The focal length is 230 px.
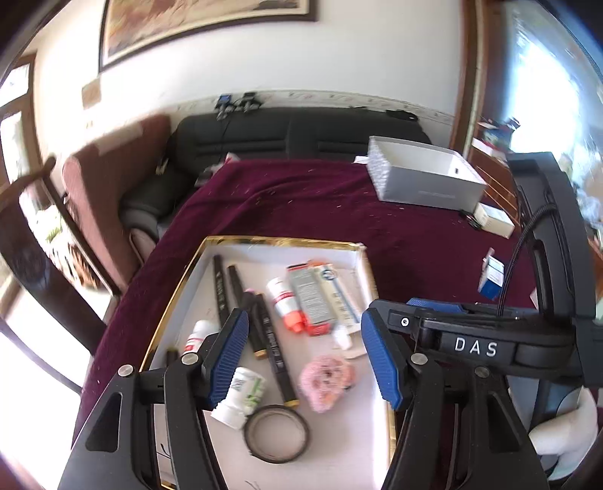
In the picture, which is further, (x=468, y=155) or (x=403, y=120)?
(x=403, y=120)

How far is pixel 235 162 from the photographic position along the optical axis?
0.661 metres

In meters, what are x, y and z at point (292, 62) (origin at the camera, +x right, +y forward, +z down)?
(-0.069, 1.188, -1.334)

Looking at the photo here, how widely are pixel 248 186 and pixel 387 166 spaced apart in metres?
0.328

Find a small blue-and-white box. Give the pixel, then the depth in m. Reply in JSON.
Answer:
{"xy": [492, 277], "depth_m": 0.278}

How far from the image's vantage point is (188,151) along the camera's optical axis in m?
1.307

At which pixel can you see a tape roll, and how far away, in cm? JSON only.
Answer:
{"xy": [277, 434], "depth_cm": 16.2}

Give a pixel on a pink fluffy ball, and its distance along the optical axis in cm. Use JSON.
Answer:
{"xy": [326, 383], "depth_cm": 18.1}

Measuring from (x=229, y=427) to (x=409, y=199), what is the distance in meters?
0.539

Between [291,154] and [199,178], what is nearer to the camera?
[199,178]

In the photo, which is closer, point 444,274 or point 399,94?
point 444,274

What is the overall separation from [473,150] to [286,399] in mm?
1671

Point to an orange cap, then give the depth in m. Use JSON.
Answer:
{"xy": [294, 323], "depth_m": 0.242}

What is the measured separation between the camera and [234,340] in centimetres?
9.3

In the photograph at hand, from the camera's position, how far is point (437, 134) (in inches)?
57.81

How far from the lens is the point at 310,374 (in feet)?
0.608

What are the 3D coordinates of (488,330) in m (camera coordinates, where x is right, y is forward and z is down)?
(0.075, 0.067, 0.030)

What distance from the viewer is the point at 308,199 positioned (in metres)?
0.487

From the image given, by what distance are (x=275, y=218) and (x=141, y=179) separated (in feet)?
4.105

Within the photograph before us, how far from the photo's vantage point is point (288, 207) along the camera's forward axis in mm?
460

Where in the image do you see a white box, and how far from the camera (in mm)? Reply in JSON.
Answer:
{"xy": [494, 222], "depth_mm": 422}

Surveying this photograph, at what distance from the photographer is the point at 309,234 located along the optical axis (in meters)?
0.394

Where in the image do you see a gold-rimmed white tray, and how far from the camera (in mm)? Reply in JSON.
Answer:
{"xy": [286, 241], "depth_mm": 317}
